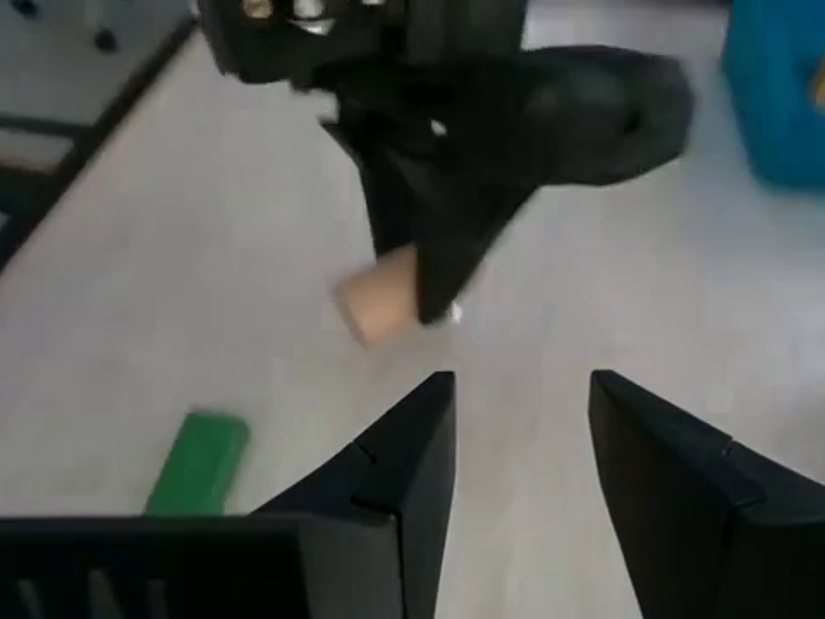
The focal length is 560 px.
**If I put my fingers on the right side of the green block at [189, 492], from the camera's view, are they between the green block at [189, 492] and the tan cylinder at [377, 293]?**
Yes.

**If the tan cylinder at [377, 293] started tipping sideways toward the green block at [189, 492], which side of the tan cylinder at [377, 293], left or right as the camera sees it, would need a brace?**
Left.

